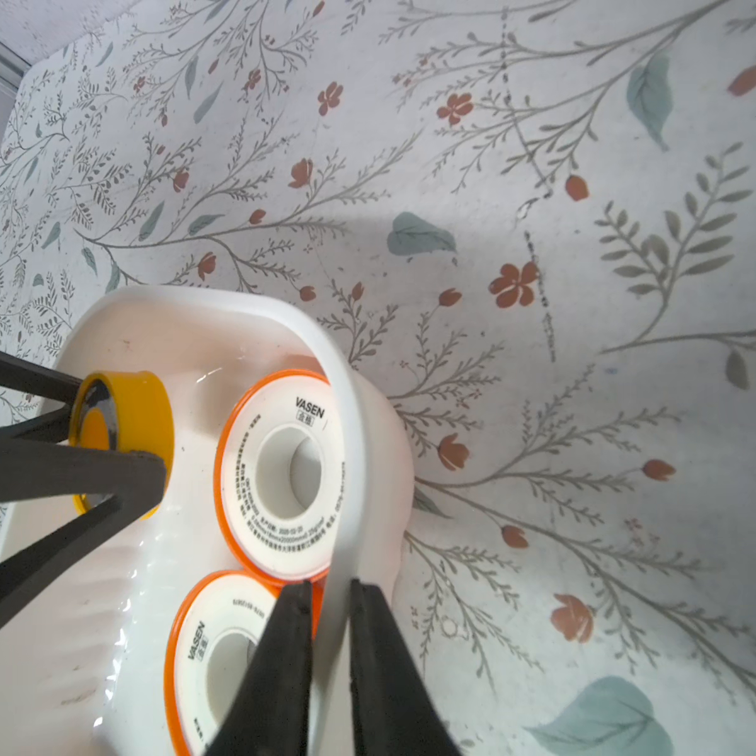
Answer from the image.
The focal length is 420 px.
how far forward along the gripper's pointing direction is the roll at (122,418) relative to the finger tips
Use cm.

6.4 cm

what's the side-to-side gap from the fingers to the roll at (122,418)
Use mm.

left by 75 mm

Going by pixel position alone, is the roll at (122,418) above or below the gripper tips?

above

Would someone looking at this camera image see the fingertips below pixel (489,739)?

no

